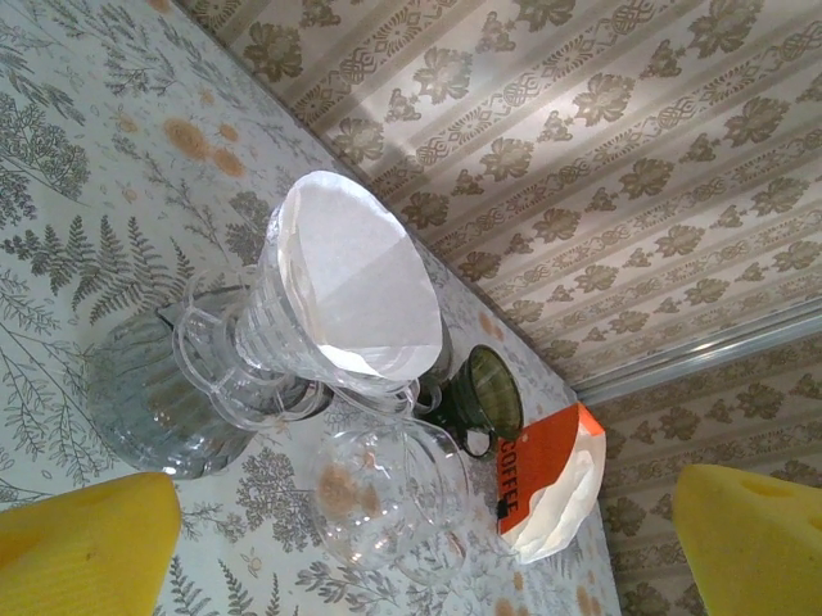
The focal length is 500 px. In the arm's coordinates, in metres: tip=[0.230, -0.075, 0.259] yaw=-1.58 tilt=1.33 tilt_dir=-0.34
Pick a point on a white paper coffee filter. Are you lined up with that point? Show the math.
White paper coffee filter: pixel (347, 276)
Spot straight below the gripper: left of the picture
Gap right in the picture ≈ 0.059 m
Gap up in the picture ≈ 0.162 m
Picture right, in the arm's axes = (cos(yaw), sin(yaw)) = (cos(-1.58), sin(-1.58)) = (-0.009, -1.000)
Picture up, in the arm's axes = (-sin(yaw), cos(yaw)) = (1.000, -0.009)
Move = gap right * picture right + gap up * picture up = 0.059 * (-0.009, -1.000) + 0.162 * (1.000, -0.009) = (0.161, -0.060) m
Goal = tip + move = (0.230, -0.075) + (0.161, -0.060) = (0.391, -0.135) m
Length of the move = sqrt(0.161^2 + (-0.060)^2) = 0.172 m
Lined up (within 0.02 m)? 0.172 >= 0.02, so no
